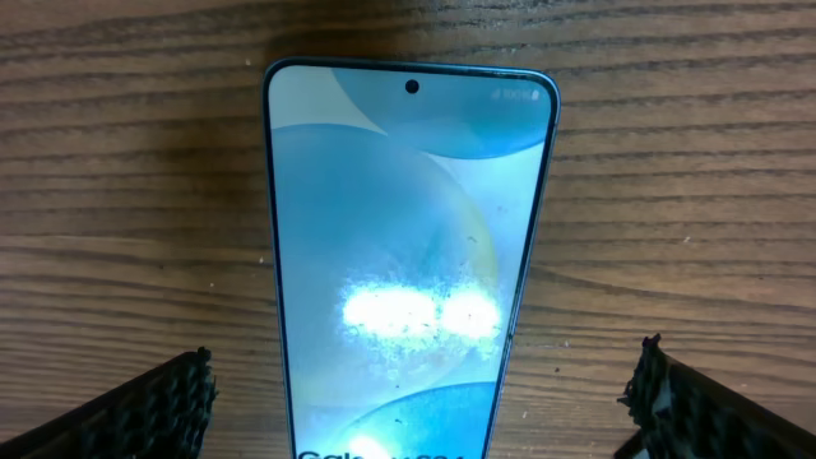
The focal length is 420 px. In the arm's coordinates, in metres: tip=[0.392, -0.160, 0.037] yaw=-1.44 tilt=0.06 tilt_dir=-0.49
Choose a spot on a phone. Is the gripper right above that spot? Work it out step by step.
Phone: at (409, 144)
Spot straight below the gripper: (402, 294)
Offset right in the picture ≈ 0.001 m
Offset up in the picture ≈ 0.047 m
Picture right, in the arm's axes = (cos(yaw), sin(yaw)) = (cos(-1.44), sin(-1.44)) = (0.130, -0.991)
Picture up, in the arm's axes = (-sin(yaw), cos(yaw)) = (0.991, 0.130)
Move = offset right · picture right + offset up · picture up = 0.001 · (0.130, -0.991) + 0.047 · (0.991, 0.130) = (0.047, 0.005) m
Target = tip + move = (0.392, -0.160) + (0.047, 0.005) = (0.439, -0.155) m
Length of the move = √(0.047² + 0.005²) = 0.047 m
Lined up (within 0.02 m)? 0.047 ≥ 0.02, so no
